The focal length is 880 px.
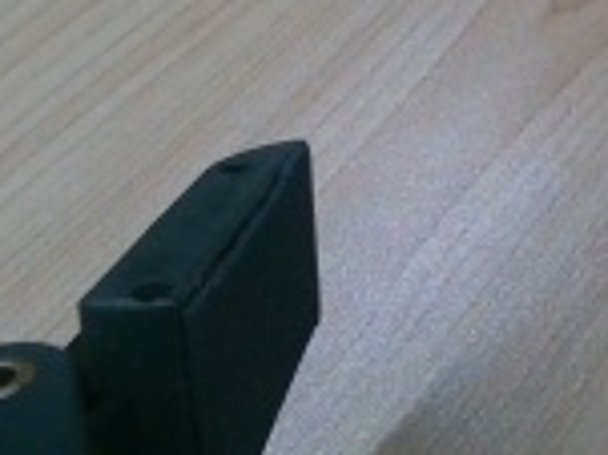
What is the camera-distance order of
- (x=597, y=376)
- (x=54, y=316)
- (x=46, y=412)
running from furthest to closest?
(x=54, y=316), (x=597, y=376), (x=46, y=412)

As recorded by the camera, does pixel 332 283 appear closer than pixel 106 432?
No

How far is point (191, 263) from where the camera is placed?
77mm

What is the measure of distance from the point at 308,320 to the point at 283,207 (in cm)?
1.4

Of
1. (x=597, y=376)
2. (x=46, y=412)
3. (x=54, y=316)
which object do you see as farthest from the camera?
(x=54, y=316)

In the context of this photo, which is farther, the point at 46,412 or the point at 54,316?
the point at 54,316

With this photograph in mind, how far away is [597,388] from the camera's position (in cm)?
11.7

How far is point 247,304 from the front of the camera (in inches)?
3.27

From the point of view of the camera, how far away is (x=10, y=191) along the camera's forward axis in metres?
0.158

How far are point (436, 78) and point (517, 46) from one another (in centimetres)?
1.6

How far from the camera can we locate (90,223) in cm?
15.1

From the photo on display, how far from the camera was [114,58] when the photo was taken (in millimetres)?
169

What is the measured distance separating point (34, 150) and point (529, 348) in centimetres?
9.1

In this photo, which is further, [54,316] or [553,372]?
[54,316]

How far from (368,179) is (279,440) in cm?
4.3

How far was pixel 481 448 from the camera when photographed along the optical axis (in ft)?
0.383

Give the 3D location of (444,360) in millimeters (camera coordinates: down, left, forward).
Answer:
(19, -20, 124)

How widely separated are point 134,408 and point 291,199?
0.093 feet

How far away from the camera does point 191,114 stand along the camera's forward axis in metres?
0.158

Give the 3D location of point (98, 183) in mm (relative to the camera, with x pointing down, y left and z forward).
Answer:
(-8, 33, 155)

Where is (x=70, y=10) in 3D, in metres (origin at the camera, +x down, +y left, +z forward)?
(-0.042, 0.044, 0.179)

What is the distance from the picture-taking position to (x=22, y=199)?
0.514 ft
